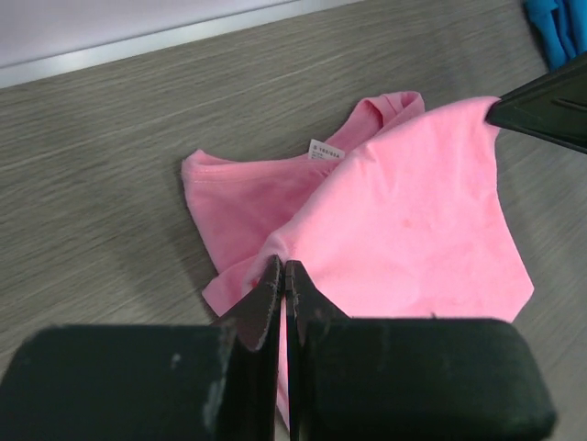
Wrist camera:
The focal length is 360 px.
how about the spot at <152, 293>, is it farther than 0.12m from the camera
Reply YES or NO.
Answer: YES
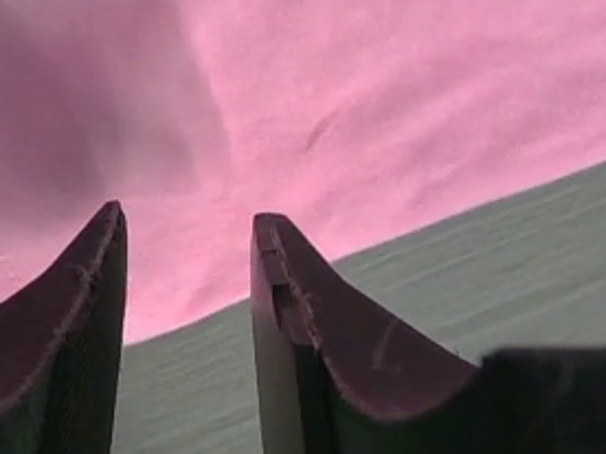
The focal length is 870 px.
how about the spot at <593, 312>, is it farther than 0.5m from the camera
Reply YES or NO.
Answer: NO
